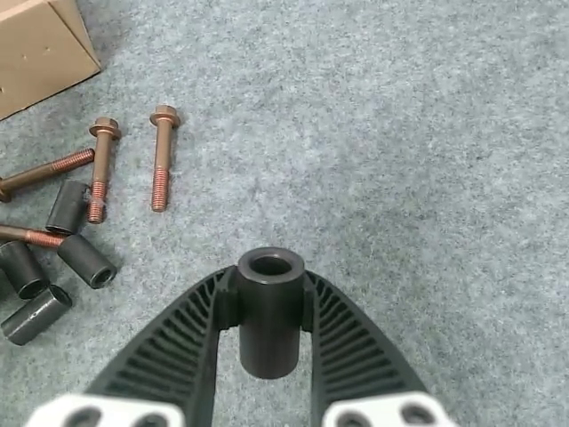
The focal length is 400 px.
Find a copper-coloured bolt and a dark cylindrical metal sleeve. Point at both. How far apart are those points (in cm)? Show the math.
Copper-coloured bolt: pixel (164, 117), depth ~ 28.0 cm
Dark cylindrical metal sleeve: pixel (261, 351), depth ~ 12.8 cm
Difference across the image ~ 13.6 cm
Depth difference = 28.0 - 12.8 = 15.2 cm
Total distance = sqrt(difference across the image**2 + depth difference**2) = sqrt(13.6**2 + 15.2**2) = 20.4 cm
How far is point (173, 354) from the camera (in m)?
0.091
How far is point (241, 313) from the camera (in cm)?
12.6
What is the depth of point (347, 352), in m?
0.094
